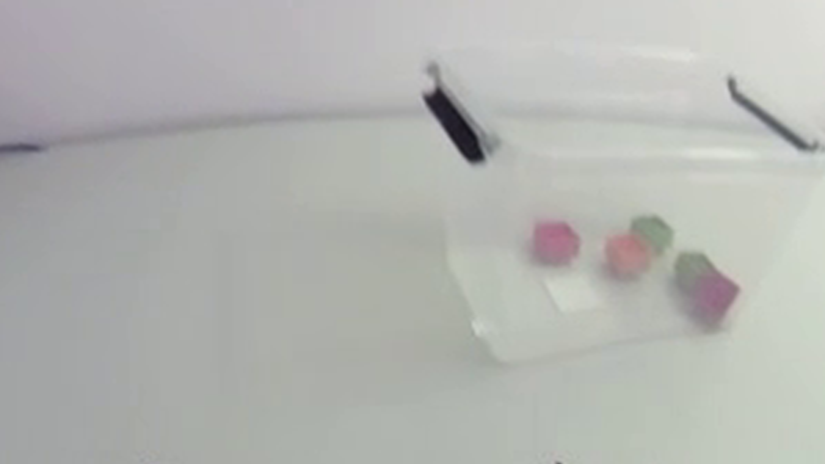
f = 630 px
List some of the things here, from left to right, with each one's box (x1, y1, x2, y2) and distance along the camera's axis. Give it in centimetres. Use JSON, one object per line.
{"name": "pink cube", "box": [533, 221, 579, 265], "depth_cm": 36.3}
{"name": "pink cube", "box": [604, 232, 654, 279], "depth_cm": 38.1}
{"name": "green cube", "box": [629, 215, 673, 254], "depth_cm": 36.7}
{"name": "green cube", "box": [673, 251, 717, 293], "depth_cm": 40.3}
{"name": "pink cube", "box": [690, 271, 739, 323], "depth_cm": 42.7}

